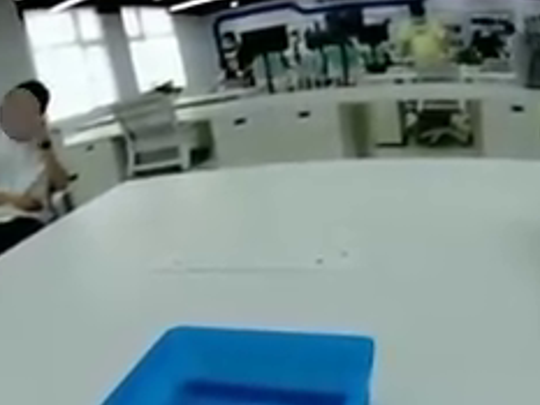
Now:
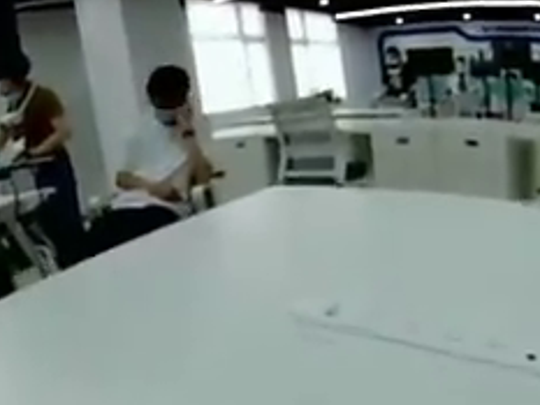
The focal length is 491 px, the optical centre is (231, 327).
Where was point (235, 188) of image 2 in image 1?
[89, 189]
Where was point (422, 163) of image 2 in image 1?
[260, 139]
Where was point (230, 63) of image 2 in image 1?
[71, 69]
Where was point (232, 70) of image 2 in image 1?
[74, 76]
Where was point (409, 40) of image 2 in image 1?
[244, 22]
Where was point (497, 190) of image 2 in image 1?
[332, 153]
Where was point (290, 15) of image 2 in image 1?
[126, 13]
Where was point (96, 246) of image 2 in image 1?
out of view
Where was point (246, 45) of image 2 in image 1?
[85, 49]
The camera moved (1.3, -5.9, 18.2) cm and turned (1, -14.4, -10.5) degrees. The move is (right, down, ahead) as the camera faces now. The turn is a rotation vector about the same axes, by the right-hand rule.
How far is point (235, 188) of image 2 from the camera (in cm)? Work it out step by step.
Same point in image 1: (89, 189)
Lens distortion: too large to triangulate
Depth by eye ≈ 311.9 cm
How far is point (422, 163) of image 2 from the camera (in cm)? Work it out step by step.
Same point in image 1: (260, 139)
Lens distortion: too large to triangulate
Depth by eye ≈ 227.6 cm
